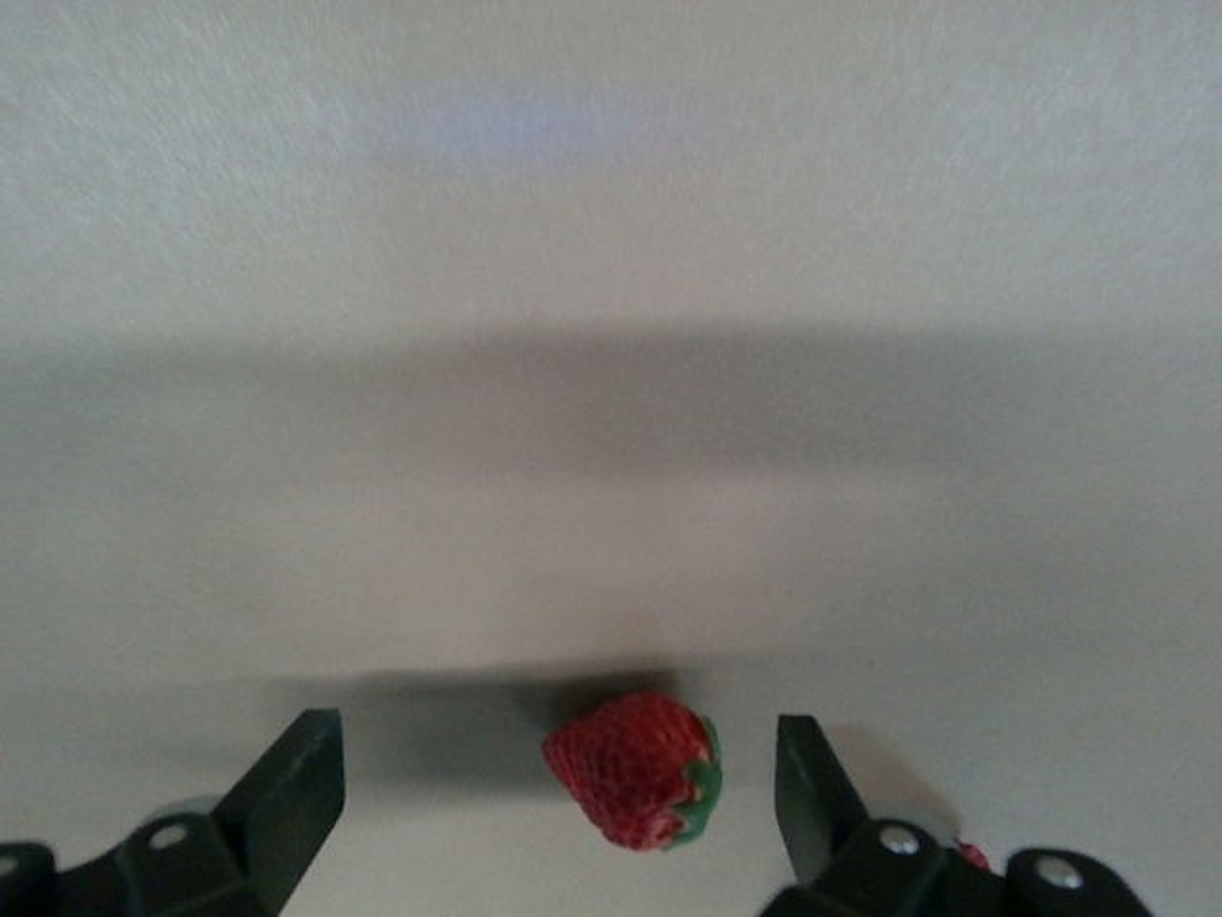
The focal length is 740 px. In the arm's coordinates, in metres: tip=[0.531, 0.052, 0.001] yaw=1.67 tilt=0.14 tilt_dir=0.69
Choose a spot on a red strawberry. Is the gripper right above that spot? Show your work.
Red strawberry: pixel (638, 763)
Spot straight below the gripper: (567, 730)
Offset right in the image ≈ 0.015 m
Offset up in the image ≈ -0.001 m
Image right, in the arm's axes = (cos(yaw), sin(yaw)) = (cos(1.67), sin(1.67)) = (-0.099, 0.995)
Image up, in the arm's axes = (-sin(yaw), cos(yaw)) = (-0.995, -0.099)
Move = offset right × image right + offset up × image up = 0.015 × (-0.099, 0.995) + (-0.001) × (-0.995, -0.099) = (0.000, 0.015) m
Target = tip + move = (0.531, 0.052) + (0.000, 0.015) = (0.531, 0.067) m
Distance to move = √(0.000² + 0.015²) = 0.015 m
Lined up (within 0.02 m)? 0.015 < 0.02, so yes
